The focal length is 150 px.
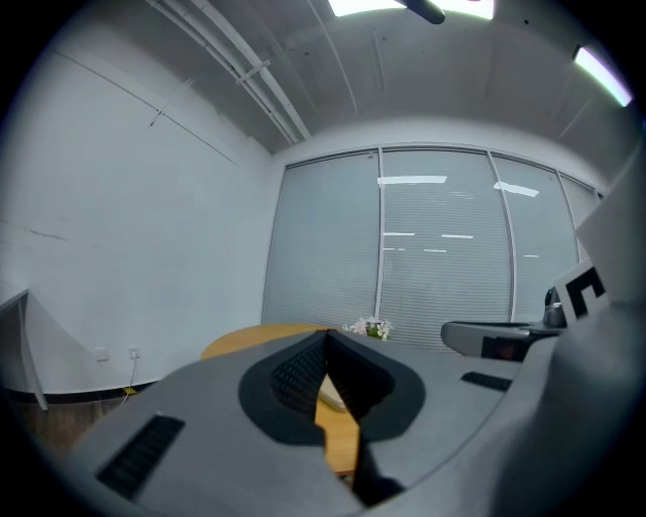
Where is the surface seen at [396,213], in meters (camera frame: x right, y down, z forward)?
(0.559, -0.349, 1.111)

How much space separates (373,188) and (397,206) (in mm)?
261

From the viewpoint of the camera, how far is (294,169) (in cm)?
154.8

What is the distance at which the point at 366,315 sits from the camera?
3.504ft

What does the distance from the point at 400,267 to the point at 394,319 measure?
1.260 ft

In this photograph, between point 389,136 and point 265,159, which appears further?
point 265,159

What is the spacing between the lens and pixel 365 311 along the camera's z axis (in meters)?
1.08

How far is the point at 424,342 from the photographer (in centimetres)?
88.7

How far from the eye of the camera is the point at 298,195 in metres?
1.46

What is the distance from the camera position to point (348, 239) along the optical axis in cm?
121.5

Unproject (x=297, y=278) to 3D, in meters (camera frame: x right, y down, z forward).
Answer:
(-0.243, 0.178, 1.310)

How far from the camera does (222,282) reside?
3.719ft

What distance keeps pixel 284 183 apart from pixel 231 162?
58.4 cm

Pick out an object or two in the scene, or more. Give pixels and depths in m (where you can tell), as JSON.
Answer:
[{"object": "table", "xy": [248, 337], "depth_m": 0.671}, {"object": "flower pot", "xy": [371, 328], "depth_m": 0.658}, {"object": "glass wall", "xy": [433, 251]}]

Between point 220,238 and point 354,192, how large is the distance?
121.8 centimetres

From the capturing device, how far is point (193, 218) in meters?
0.91

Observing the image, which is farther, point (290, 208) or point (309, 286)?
point (290, 208)

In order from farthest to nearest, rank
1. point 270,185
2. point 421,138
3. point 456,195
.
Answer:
1. point 270,185
2. point 421,138
3. point 456,195
